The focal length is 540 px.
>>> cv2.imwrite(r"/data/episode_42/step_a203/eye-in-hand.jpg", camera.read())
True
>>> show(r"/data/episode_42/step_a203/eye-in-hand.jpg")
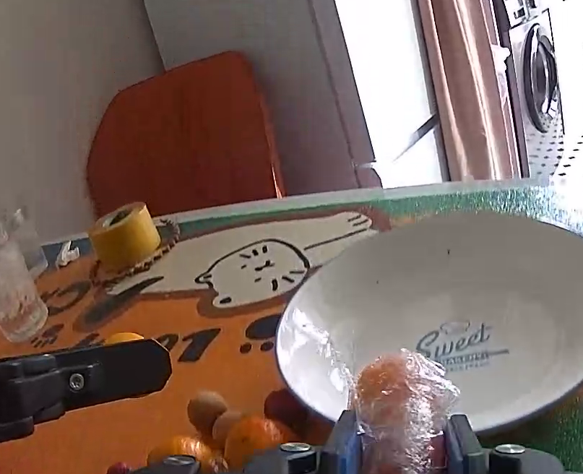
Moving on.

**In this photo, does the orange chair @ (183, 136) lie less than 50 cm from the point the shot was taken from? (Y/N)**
N

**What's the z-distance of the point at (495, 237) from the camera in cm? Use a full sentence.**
Relative to the camera, the point at (495, 237) sits at a depth of 35.3 cm.

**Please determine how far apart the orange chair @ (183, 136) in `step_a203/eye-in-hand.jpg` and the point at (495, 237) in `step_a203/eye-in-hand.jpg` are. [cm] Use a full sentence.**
Between the orange chair @ (183, 136) in `step_a203/eye-in-hand.jpg` and the point at (495, 237) in `step_a203/eye-in-hand.jpg`, the distance is 90.9 cm.

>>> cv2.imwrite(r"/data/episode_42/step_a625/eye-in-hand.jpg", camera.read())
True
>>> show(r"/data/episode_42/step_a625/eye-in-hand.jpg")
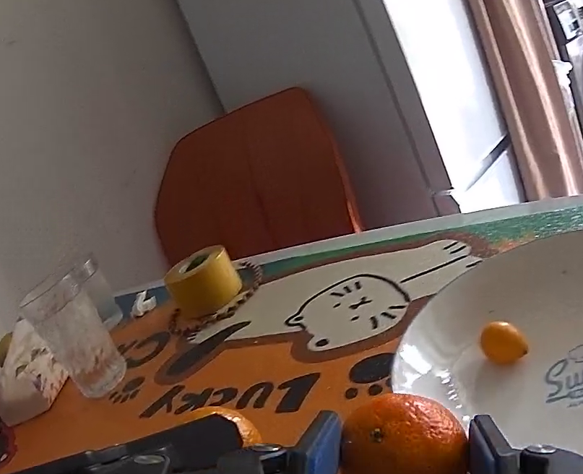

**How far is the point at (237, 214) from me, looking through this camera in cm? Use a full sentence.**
The distance from the camera to the point at (237, 214) is 116.6 cm.

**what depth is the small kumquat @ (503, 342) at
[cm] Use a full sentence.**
The camera is separated from the small kumquat @ (503, 342) by 28.4 cm.

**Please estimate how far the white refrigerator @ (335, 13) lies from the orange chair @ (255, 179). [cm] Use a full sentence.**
The segment joining the white refrigerator @ (335, 13) and the orange chair @ (255, 179) has a length of 38.1 cm.

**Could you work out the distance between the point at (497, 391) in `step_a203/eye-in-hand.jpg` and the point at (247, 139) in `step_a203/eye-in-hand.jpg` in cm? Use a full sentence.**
The vector from the point at (497, 391) in `step_a203/eye-in-hand.jpg` to the point at (247, 139) in `step_a203/eye-in-hand.jpg` has a length of 86.8 cm.

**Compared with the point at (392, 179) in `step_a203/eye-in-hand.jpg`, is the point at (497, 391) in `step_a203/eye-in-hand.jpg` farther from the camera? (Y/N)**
N

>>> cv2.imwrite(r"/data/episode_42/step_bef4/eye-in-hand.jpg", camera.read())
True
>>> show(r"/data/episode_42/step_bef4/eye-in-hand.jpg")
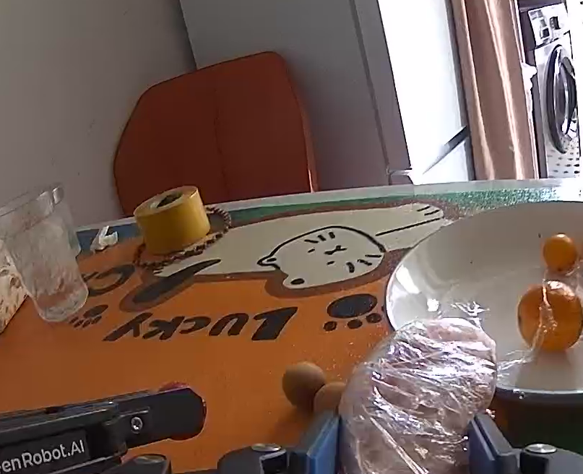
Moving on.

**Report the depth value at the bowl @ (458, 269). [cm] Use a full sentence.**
The bowl @ (458, 269) has a depth from the camera of 34.9 cm.

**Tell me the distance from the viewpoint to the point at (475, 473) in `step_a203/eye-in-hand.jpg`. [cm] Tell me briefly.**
The depth of the point at (475, 473) in `step_a203/eye-in-hand.jpg` is 8.8 cm.

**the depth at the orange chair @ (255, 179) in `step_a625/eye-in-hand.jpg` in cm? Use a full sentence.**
Along the camera's viewing axis, the orange chair @ (255, 179) in `step_a625/eye-in-hand.jpg` is 114.6 cm out.

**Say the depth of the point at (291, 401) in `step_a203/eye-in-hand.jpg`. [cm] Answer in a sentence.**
The camera's distance to the point at (291, 401) in `step_a203/eye-in-hand.jpg` comes out to 29.0 cm.

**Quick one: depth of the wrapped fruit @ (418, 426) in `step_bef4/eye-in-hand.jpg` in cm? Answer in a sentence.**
The camera's distance to the wrapped fruit @ (418, 426) in `step_bef4/eye-in-hand.jpg` comes out to 12.2 cm.

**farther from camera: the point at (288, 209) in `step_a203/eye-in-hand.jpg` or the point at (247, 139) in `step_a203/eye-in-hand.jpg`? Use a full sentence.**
Between the point at (288, 209) in `step_a203/eye-in-hand.jpg` and the point at (247, 139) in `step_a203/eye-in-hand.jpg`, the one lying at greater depth is the point at (247, 139) in `step_a203/eye-in-hand.jpg`.

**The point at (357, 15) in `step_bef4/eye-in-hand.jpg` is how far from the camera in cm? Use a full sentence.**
The photo places the point at (357, 15) in `step_bef4/eye-in-hand.jpg` at a depth of 97.8 cm.

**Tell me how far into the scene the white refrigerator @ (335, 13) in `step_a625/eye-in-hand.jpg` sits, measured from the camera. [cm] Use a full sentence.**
The distance between the lens and the white refrigerator @ (335, 13) in `step_a625/eye-in-hand.jpg` is 98.2 cm.

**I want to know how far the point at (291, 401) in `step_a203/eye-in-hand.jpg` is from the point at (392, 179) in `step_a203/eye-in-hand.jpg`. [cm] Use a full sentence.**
A straight line from the point at (291, 401) in `step_a203/eye-in-hand.jpg` to the point at (392, 179) in `step_a203/eye-in-hand.jpg` would be 89.7 cm long.

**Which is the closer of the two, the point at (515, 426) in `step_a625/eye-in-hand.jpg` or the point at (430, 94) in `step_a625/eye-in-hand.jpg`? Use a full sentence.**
Comparing the point at (515, 426) in `step_a625/eye-in-hand.jpg` with the point at (430, 94) in `step_a625/eye-in-hand.jpg`, the nearer to the camera is the point at (515, 426) in `step_a625/eye-in-hand.jpg`.

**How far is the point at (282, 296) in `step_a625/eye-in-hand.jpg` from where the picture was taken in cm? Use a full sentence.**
Measured from the camera, the point at (282, 296) in `step_a625/eye-in-hand.jpg` is 53.8 cm away.

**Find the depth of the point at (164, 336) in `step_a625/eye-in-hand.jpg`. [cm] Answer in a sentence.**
The camera's distance to the point at (164, 336) in `step_a625/eye-in-hand.jpg` comes out to 59.0 cm.

